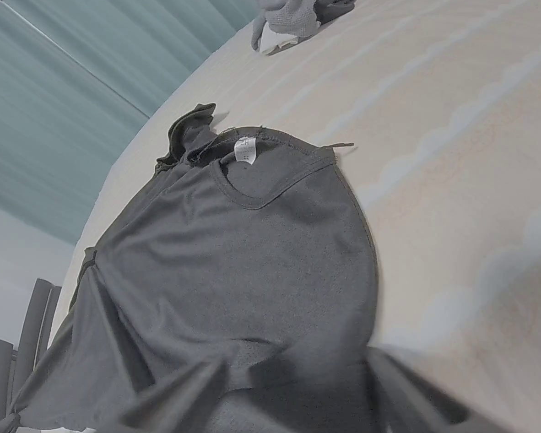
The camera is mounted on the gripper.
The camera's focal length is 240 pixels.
> Tell me: point column 111, row 92 or point column 308, row 287, which is nearer the camera?
A) point column 111, row 92 B) point column 308, row 287
B)
> What's the depth to point column 407, row 172?
A) 117mm B) 26mm C) 71mm D) 43mm
A)
> Point column 347, row 59 — depth?
A) 217mm B) 100mm
A)
> Of the two, point column 216, row 295 and point column 372, row 418, which one is farther back?
A) point column 372, row 418 B) point column 216, row 295
B)
> I'd like the distance from the camera to point column 124, row 91.
A) 8726mm B) 4636mm C) 2463mm D) 1308mm
D)
> What is the direct line distance between point column 308, row 287 and point column 124, row 91?
A) 900mm B) 1749mm C) 239mm D) 464mm
B)
> How distant is point column 407, row 172 from point column 347, row 59?
A) 172mm B) 377mm
A)
